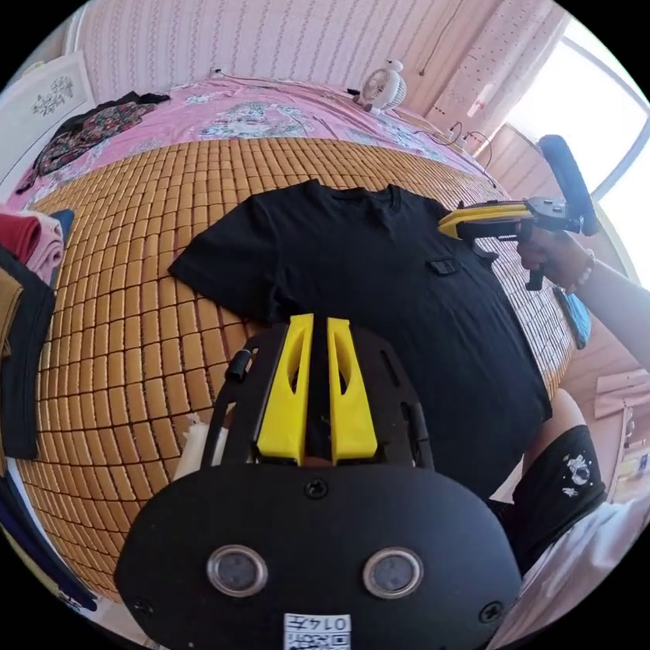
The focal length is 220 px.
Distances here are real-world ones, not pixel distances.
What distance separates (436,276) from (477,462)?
0.328m

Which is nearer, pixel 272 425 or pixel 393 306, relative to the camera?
pixel 272 425

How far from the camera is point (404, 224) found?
1.337 ft

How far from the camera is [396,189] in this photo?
0.445 metres

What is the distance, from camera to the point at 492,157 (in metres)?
1.156

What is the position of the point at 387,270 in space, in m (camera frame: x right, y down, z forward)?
(0.102, -0.088, 0.343)

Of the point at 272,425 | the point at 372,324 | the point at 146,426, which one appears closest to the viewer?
the point at 272,425

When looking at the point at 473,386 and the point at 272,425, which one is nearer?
the point at 272,425

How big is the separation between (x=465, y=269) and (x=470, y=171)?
901 millimetres

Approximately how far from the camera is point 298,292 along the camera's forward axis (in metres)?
0.285

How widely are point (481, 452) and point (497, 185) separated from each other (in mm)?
1399

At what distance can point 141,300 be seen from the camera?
0.737 ft

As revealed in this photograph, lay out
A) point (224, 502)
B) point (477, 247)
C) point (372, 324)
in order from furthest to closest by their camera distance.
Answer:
1. point (477, 247)
2. point (372, 324)
3. point (224, 502)

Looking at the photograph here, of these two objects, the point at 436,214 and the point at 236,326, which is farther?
the point at 436,214

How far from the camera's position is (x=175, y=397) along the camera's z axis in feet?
0.645

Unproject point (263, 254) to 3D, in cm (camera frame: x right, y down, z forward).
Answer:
(-8.6, -9.7, 28.8)

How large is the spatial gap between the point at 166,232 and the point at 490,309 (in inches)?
24.06

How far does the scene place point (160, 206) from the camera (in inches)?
11.00

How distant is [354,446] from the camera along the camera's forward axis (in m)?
0.062

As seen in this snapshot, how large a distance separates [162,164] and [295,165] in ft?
1.015

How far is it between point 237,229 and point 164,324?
0.555 feet

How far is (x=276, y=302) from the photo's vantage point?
0.263m

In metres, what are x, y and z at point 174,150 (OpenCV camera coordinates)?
(-0.368, -0.419, 0.349)
